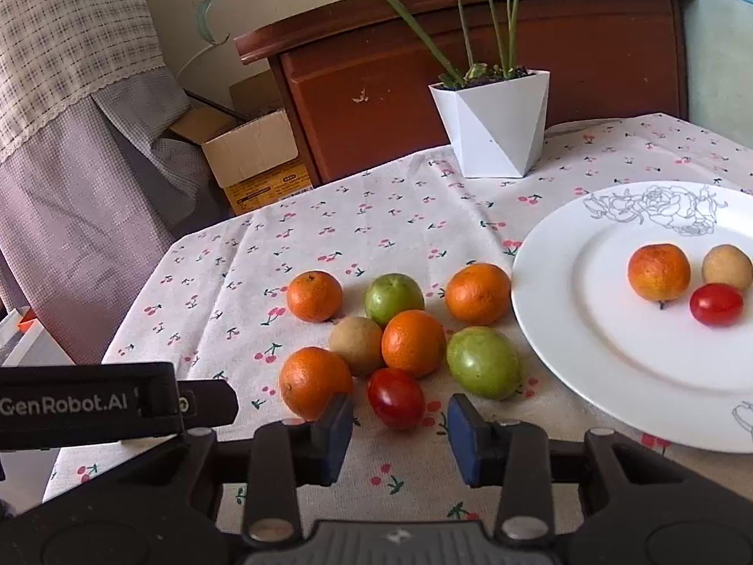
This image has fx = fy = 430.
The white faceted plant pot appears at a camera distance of 31 cm.
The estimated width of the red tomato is 2 cm.
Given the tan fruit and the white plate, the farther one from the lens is the tan fruit.
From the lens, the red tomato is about 16 cm away.
